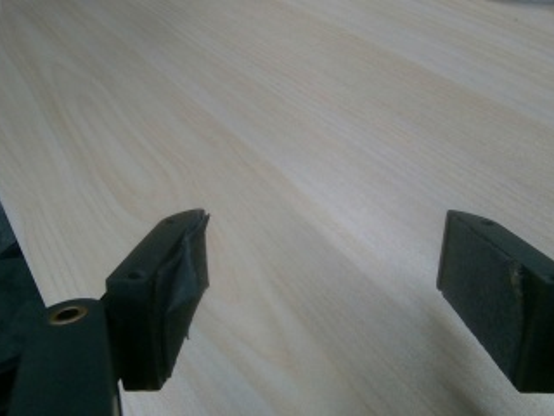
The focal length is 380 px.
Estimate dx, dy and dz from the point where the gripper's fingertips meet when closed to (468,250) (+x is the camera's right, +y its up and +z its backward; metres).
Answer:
(0.031, -0.003, 0.028)

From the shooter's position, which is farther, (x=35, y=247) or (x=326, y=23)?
(x=326, y=23)

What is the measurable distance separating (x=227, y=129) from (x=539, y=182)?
13.3 cm

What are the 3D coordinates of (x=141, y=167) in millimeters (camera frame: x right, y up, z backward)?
(-67, 20, -188)

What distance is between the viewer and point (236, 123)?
185mm

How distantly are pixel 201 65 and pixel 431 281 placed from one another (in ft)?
0.547

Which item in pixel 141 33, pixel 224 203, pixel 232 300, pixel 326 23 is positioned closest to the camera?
pixel 232 300

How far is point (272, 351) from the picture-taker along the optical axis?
12.9 cm

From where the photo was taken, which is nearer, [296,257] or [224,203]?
[296,257]

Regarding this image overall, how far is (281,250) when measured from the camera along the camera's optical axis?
0.146 m

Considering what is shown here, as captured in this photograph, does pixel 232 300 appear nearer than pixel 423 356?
No

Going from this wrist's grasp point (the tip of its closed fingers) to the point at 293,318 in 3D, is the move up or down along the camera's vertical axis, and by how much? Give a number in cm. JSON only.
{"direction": "down", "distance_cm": 3.2}

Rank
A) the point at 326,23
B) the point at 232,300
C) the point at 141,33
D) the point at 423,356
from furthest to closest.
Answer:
the point at 141,33 → the point at 326,23 → the point at 232,300 → the point at 423,356

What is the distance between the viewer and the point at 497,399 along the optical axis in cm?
10.6

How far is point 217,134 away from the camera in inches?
7.26

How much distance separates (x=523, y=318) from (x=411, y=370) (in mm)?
56

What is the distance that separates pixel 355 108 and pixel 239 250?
8.2cm

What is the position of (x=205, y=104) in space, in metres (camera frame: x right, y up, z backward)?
(-0.037, 0.054, -0.197)

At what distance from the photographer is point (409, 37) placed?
0.181m

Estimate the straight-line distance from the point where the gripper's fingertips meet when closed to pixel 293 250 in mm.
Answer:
35

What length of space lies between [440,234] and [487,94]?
0.224 ft

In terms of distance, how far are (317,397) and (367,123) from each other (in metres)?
0.110

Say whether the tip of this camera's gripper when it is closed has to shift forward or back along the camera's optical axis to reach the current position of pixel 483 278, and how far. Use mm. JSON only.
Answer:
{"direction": "back", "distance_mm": 33}

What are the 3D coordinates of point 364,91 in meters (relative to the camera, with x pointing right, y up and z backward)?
(0.041, 0.054, -0.173)

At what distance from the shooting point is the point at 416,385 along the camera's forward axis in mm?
113

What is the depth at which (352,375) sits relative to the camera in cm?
11.9

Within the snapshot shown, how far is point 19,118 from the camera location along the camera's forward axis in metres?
0.235
